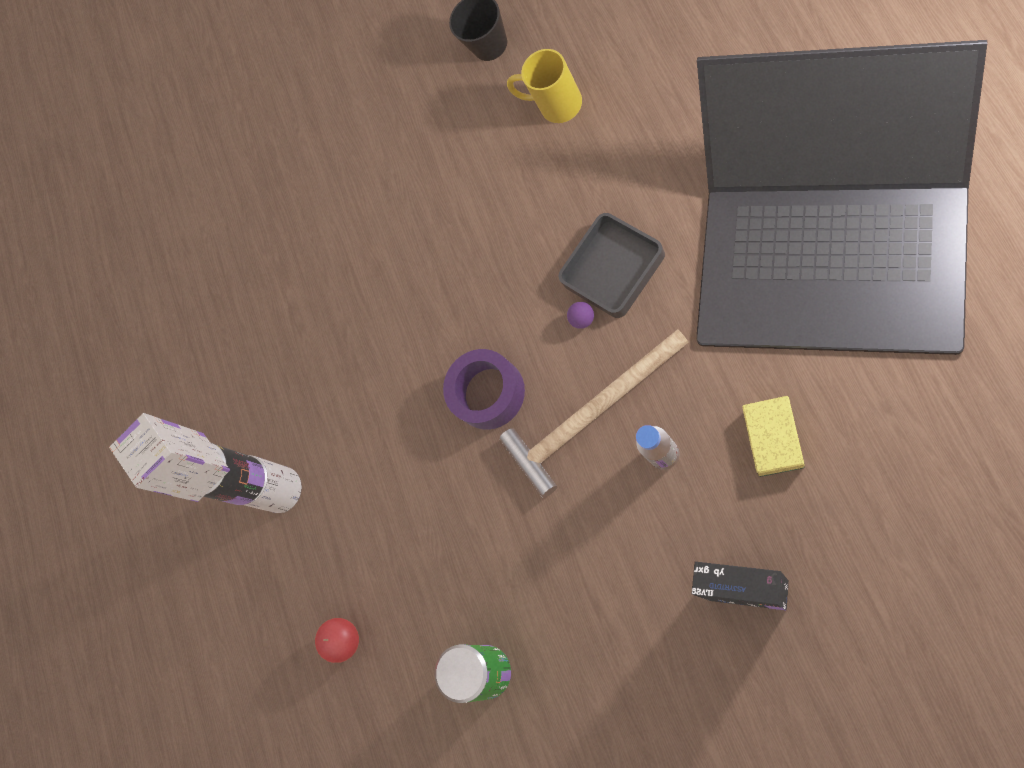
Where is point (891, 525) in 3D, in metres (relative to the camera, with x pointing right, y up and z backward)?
(0.493, -0.184, -1.316)

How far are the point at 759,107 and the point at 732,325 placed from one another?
0.30 metres

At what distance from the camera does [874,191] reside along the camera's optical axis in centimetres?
141.8

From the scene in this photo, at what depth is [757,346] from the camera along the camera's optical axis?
4.650ft

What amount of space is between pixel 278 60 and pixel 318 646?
3.401 feet

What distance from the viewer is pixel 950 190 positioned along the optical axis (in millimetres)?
1386

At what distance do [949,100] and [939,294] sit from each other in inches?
9.86

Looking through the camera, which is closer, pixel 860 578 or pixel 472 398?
pixel 860 578

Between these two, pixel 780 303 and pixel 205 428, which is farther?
pixel 205 428

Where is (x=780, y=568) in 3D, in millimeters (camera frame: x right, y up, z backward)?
(356, -245, -1345)

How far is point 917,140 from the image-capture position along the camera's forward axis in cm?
134.6

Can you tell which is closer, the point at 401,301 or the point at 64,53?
the point at 401,301

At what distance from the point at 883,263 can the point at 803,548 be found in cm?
40.5

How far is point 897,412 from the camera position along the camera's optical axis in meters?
1.35

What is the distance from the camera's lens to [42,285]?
1866mm

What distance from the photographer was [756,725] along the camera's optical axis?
4.287ft

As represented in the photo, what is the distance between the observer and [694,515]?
4.583 ft

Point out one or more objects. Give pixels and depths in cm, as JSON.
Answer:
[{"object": "box", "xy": [169, 458], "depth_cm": 127.2}, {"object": "can", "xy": [472, 673], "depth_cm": 132.6}]
